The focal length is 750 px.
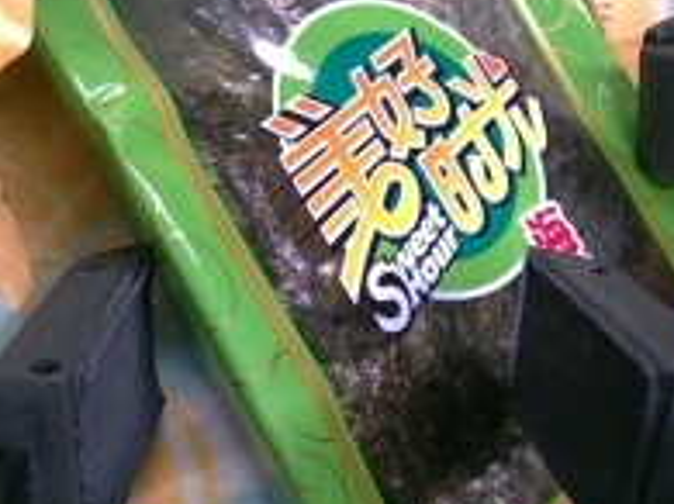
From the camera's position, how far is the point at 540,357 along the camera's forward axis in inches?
3.73

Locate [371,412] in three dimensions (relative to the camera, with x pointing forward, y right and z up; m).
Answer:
(0.098, 0.004, -0.021)

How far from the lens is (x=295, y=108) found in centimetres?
11.2

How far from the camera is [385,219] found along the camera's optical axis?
113 millimetres

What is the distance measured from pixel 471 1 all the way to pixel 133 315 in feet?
0.30

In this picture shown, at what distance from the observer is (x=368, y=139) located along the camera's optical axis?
11.7 centimetres

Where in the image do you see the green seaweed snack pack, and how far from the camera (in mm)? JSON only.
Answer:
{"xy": [381, 236], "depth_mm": 111}

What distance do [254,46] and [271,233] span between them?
3.0cm

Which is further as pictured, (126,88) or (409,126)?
(409,126)

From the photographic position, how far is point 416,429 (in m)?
0.10

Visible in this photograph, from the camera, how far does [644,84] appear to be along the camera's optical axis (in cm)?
14.1

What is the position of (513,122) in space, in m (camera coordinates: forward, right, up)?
(0.134, 0.030, 0.022)

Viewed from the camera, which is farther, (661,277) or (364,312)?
(661,277)

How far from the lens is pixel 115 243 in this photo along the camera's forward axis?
106mm

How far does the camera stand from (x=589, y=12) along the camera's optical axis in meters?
0.17

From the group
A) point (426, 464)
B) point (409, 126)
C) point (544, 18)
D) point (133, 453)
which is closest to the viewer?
point (133, 453)

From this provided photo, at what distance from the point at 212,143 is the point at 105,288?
3.0cm

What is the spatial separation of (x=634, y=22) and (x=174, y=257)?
0.392 feet
